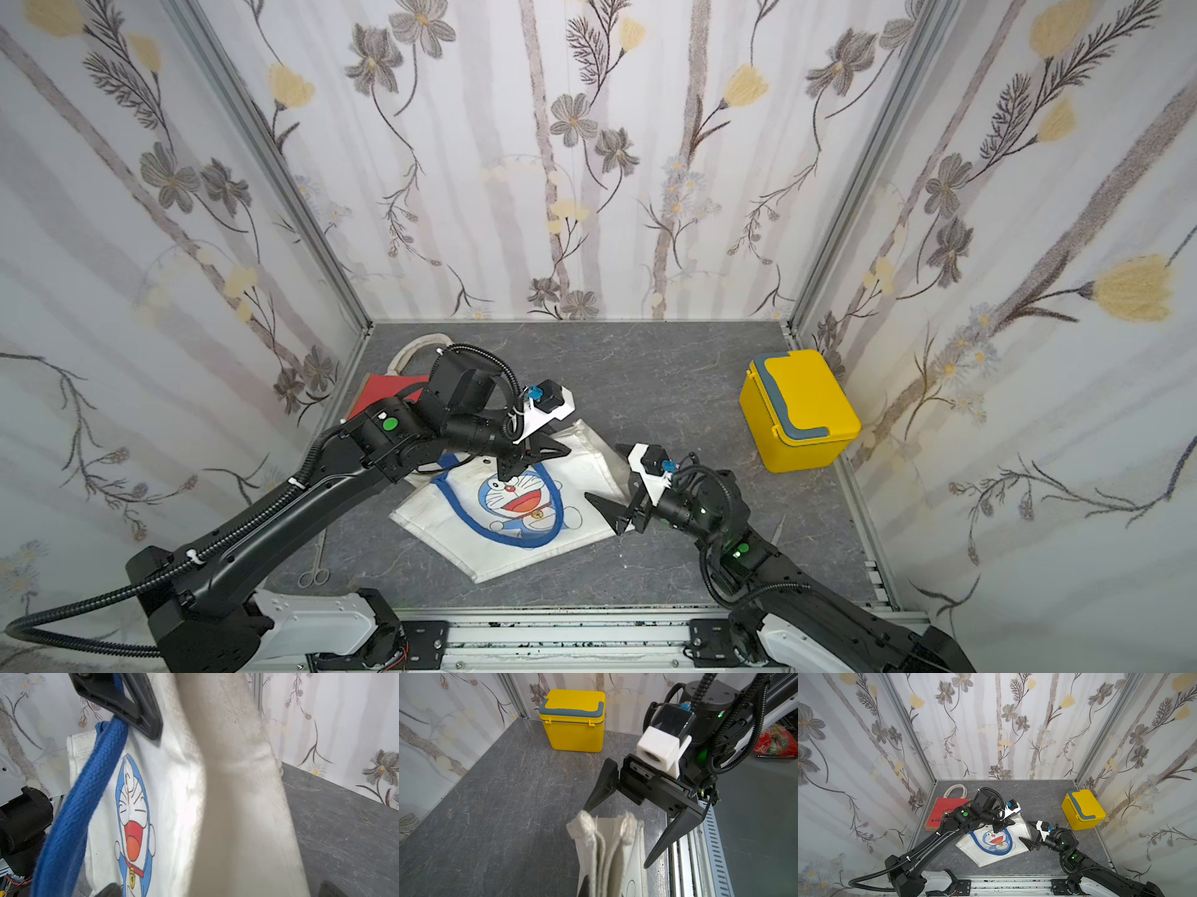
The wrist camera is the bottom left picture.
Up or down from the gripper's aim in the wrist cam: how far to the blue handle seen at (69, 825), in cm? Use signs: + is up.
1.9

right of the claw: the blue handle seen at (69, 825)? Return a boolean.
false

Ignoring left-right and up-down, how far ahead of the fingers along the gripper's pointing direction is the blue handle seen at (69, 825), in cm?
2.5

